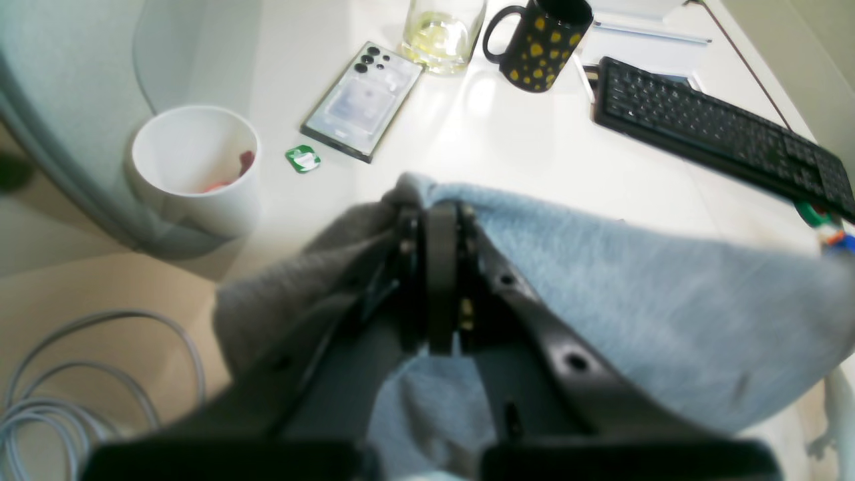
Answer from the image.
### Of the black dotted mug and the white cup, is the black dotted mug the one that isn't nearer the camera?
yes

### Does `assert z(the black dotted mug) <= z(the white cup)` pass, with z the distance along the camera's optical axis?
no

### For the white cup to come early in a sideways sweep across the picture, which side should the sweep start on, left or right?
left

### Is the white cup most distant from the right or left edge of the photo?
right

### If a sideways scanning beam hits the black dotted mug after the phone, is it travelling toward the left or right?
right

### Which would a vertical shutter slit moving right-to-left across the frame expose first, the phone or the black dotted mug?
the black dotted mug

